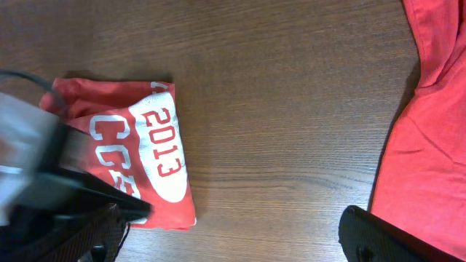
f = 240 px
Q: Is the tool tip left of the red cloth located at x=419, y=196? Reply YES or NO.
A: YES
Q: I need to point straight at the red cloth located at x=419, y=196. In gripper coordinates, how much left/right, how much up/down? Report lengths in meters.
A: In the gripper's own frame, pointing the fingers straight at the red cloth located at x=419, y=196 calls for a shift of 0.195 meters right and 0.091 meters down.
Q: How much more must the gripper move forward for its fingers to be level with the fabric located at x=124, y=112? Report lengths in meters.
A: The fingertips would draw even with the fabric located at x=124, y=112 after a forward move of 0.165 meters.
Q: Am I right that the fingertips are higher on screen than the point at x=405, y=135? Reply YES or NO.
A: NO.
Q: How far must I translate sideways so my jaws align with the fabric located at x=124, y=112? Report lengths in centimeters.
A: Compared with the fingertips, the fabric located at x=124, y=112 sits off to the side by 11.6 centimeters left.
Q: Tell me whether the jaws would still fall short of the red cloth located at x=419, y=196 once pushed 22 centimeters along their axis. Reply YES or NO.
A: NO
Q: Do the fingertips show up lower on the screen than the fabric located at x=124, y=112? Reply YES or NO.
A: YES.
